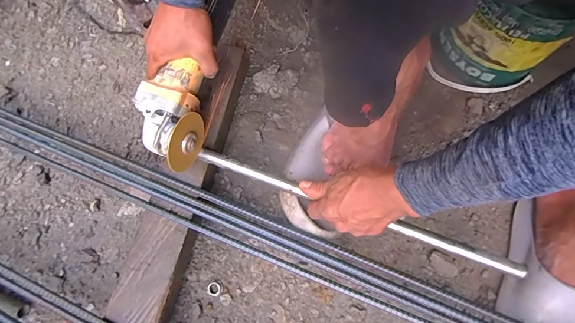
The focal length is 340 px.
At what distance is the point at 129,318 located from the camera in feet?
1.45

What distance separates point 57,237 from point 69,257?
42mm

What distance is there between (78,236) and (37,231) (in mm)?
69

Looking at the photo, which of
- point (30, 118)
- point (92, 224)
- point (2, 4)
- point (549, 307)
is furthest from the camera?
point (2, 4)

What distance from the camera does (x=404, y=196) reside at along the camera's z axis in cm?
34.6

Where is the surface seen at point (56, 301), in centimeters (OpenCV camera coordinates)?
(-35.3, 21.4, 51.2)

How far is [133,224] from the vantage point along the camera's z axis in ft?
1.80

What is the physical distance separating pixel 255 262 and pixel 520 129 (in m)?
0.38

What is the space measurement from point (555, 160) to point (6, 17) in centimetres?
92.7

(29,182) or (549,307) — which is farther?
(29,182)

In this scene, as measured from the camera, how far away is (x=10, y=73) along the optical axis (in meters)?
0.65

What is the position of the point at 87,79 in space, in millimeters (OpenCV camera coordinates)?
(-378, -156, 634)

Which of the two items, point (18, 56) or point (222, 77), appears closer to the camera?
point (222, 77)

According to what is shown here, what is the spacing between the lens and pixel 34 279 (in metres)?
0.52

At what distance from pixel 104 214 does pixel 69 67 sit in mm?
306

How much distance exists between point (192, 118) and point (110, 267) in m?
0.28

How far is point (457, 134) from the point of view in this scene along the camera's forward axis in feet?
1.83

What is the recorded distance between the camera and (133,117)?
60.3 centimetres

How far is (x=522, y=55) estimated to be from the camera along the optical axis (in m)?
0.46

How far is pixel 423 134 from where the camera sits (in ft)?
1.83

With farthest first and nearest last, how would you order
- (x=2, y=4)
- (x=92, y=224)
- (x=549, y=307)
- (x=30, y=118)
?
(x=2, y=4) > (x=30, y=118) > (x=92, y=224) > (x=549, y=307)

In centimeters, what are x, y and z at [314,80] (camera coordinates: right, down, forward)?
(4.9, -14.4, 59.6)

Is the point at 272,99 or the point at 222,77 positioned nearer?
the point at 222,77
